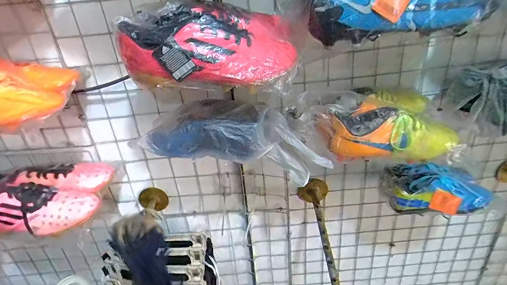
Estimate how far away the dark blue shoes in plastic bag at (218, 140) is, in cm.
54.1
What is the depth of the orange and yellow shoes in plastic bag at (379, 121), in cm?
53.9
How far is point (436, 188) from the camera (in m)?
0.595
